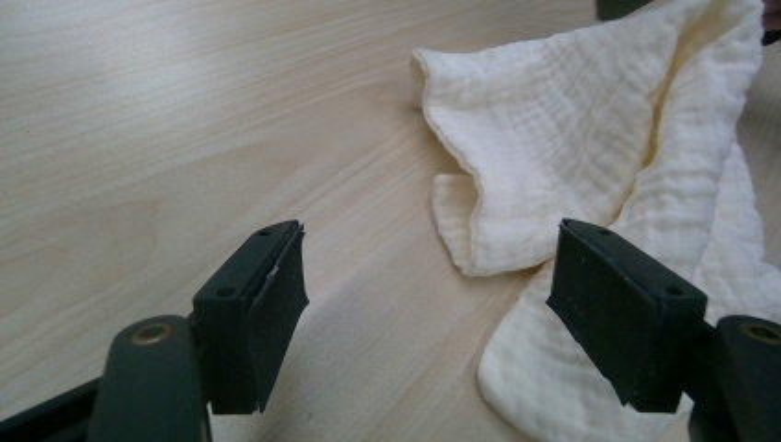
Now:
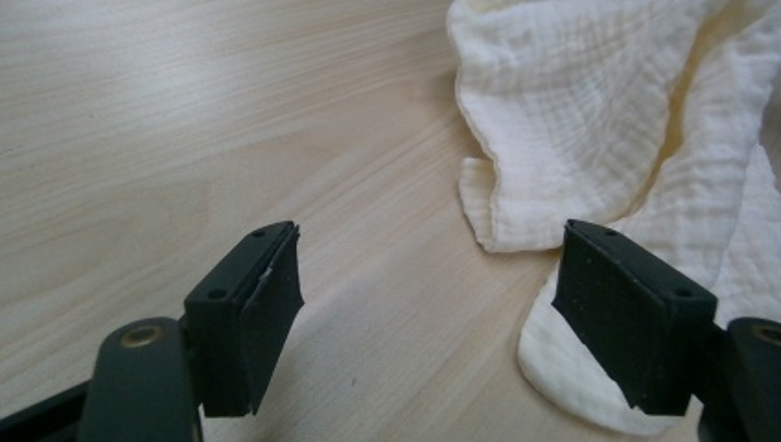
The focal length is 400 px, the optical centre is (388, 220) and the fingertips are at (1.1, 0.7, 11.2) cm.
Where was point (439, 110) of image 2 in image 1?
[408, 116]
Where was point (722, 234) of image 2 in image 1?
[694, 248]
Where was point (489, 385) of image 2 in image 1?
[453, 413]
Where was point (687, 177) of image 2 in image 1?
[658, 188]
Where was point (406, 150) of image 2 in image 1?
[371, 160]
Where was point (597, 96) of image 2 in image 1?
[568, 104]
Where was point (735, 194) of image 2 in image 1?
[707, 206]
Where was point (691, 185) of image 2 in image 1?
[662, 195]
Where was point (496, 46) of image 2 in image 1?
[464, 59]
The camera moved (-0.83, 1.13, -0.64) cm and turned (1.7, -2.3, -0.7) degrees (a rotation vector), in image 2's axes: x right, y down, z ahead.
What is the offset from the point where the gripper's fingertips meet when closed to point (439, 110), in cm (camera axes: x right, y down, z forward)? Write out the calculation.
In image 1: (408, 116)
Lens distortion: small
With the camera's turn undone = (408, 116) rotated by (-1.7, 2.3, 0.7) degrees = (425, 129)
Disparity in y = 129 - 110 = 19 px
Pixels from centre = 129 - 220 = -91 px
Depth = (focal length * move down - pixels from centre * move ahead) / disparity = (400 * 1.13 - (-91) * (-0.64)) / 19 = (452 - 58.24) / 19 = 393.76 / 19 = 20.7 cm
Right of the camera = (x - centre x) * depth / focal length = (439 - 388) * 20.7 / 400 = 2.6 cm
Down from the camera = (y - centre y) * depth / focal length = (110 - 220) * 20.7 / 400 = -5.7 cm
From the fingertips = (right, down, depth) - fingertips = (2.6, -5.7, 20.7) - (1.1, 0.7, 11.2) = (1.5, -6.4, 9.5) cm
Between the fingers? no
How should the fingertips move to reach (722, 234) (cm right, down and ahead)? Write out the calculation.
In image 1: (694, 248)
Lens distortion: small
With the camera's turn undone = (694, 248) rotated by (-1.7, 2.3, 0.7) degrees = (721, 265)
Disparity in y = 265 - 234 = 31 px
Pixels from centre = 265 - 220 = 45 px
Depth = (focal length * move down - pixels from centre * move ahead) / disparity = (400 * 1.13 - 45 * (-0.64)) / 31 = (452 - (-28.8)) / 31 = 480.8 / 31 = 15.5 cm
Right of the camera ~ 13.1 cm
Down from the camera ~ 0.6 cm
From the fingertips = (right, down, depth) - fingertips = (13.1, 0.6, 15.5) - (1.1, 0.7, 11.2) = (12.0, -0.1, 4.3) cm
Between the fingers? no
